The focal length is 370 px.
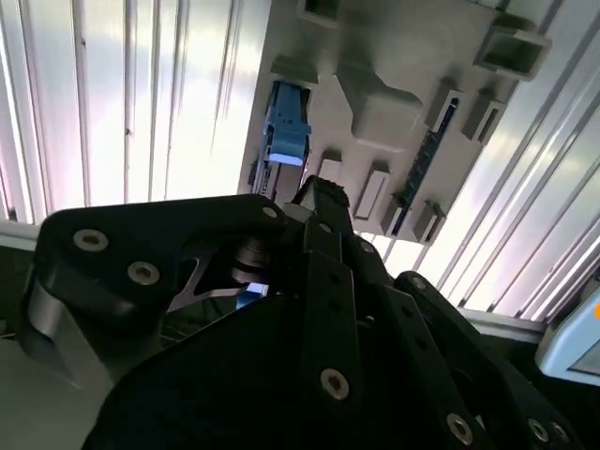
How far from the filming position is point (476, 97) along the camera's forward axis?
0.312 m

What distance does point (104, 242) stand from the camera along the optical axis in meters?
0.074

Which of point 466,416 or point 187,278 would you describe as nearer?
point 466,416

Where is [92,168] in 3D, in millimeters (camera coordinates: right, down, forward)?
(-201, -54, 360)

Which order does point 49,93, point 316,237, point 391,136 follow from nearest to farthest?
1. point 316,237
2. point 391,136
3. point 49,93

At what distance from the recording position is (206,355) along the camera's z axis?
6.7cm

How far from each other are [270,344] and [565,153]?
0.390m

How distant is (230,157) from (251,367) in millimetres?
304

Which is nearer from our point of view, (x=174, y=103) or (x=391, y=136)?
(x=391, y=136)

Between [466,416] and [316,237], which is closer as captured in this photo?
[466,416]

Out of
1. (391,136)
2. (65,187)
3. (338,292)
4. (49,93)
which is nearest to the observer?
(338,292)

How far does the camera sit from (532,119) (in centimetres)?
33.3

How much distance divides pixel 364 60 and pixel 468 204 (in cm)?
18.5

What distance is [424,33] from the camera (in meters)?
0.289

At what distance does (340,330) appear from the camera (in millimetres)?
77

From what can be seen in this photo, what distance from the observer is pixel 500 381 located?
3.55 inches

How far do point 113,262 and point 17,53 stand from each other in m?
0.339

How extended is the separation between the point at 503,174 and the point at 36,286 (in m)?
0.391

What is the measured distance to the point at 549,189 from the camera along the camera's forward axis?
1.219 feet

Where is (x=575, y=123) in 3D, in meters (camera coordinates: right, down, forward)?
(0.253, -0.091, 0.336)

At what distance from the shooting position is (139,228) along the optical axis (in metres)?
0.082

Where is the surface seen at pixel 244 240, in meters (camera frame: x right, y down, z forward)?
(-0.015, 0.005, 0.105)

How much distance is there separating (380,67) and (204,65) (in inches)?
5.71
